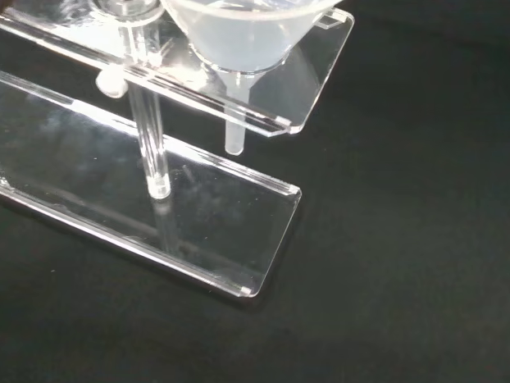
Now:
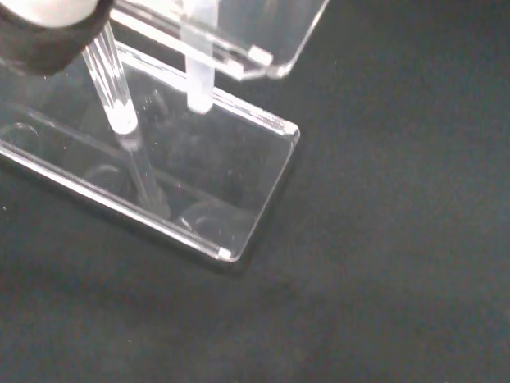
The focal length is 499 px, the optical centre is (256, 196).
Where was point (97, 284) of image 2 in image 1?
[140, 320]
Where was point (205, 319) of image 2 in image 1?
[229, 346]
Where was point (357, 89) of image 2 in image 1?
[346, 159]
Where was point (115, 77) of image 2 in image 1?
[158, 154]
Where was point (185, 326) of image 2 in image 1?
[213, 352]
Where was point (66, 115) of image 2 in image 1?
[114, 186]
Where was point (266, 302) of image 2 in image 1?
[280, 331]
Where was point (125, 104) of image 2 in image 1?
[162, 175]
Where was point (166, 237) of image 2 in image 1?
[195, 280]
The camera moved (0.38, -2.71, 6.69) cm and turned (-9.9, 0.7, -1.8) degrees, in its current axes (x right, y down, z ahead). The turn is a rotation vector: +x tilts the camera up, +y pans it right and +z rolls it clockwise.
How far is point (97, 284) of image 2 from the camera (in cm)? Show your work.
Same point in image 1: (140, 320)
Lens distortion: small
Corrected for the turn = (140, 320) rotated by (9.9, -0.7, 1.8) degrees = (134, 228)
Disparity in y = 228 - 284 = -56 px
Pixels from centre = 228 - 196 = 32 px
Depth = (focal length · move down - pixels from centre · move ahead) / disparity = (499 · (-2.71) - 32 · 6.69) / (-56) = (-1352.29 - 214.08) / (-56) = -1566.37 / (-56) = 28.0 cm
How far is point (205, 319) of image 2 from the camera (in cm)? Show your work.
Same point in image 1: (229, 346)
Lens distortion: small
Corrected for the turn = (229, 346) rotated by (9.9, -0.7, 1.8) degrees = (221, 255)
Disparity in y = 255 - 319 = -64 px
Pixels from centre = 255 - 196 = 59 px
Depth = (focal length · move down - pixels from centre · move ahead) / disparity = (499 · (-2.71) - 59 · 6.69) / (-64) = (-1352.29 - 394.71) / (-64) = -1747 / (-64) = 27.3 cm
